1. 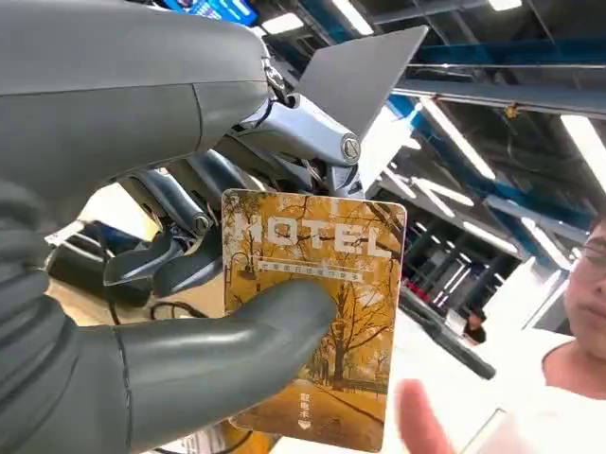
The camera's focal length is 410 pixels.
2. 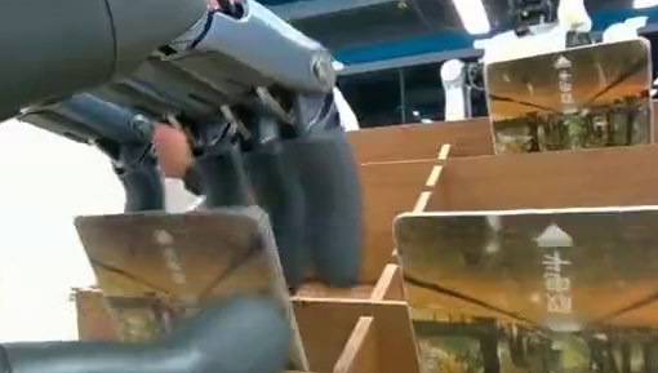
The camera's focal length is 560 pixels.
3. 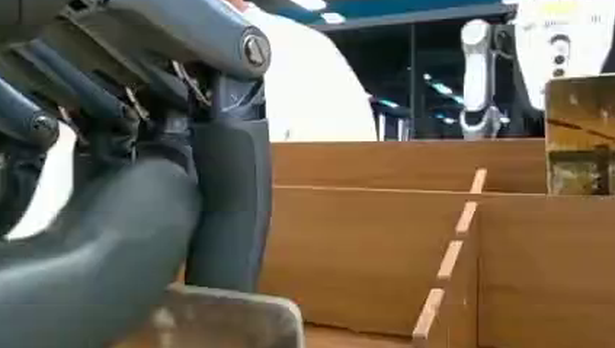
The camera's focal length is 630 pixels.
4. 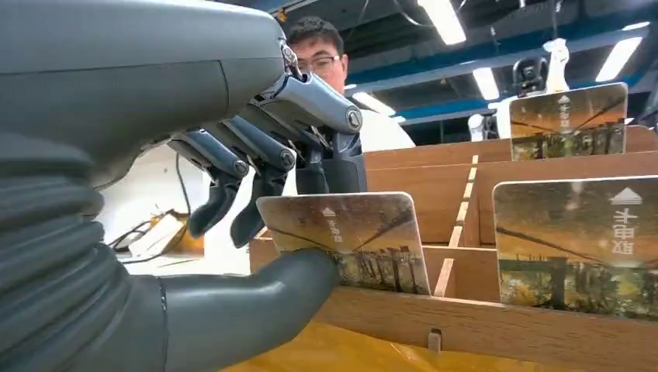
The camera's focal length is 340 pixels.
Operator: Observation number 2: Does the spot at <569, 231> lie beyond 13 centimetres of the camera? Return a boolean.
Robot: False
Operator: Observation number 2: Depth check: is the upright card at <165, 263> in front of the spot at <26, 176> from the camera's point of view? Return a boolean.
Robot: True
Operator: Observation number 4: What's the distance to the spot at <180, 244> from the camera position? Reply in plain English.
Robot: I'd estimate 64.3 centimetres.
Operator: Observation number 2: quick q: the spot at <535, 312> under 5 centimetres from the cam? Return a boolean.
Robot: False
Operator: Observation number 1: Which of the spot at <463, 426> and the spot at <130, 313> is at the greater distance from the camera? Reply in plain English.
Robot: That would be the spot at <130, 313>.
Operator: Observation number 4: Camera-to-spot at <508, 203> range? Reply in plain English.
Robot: About 9.2 centimetres from the camera.
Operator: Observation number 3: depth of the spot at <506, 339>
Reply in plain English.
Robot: It's 21.7 centimetres away.
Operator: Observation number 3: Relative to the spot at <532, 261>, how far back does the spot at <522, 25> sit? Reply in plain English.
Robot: About 167.2 centimetres.
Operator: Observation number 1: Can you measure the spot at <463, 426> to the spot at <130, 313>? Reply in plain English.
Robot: Around 43.3 centimetres, point to point.
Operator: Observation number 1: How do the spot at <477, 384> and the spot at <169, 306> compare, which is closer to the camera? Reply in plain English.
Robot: The spot at <477, 384> is the nearer one.
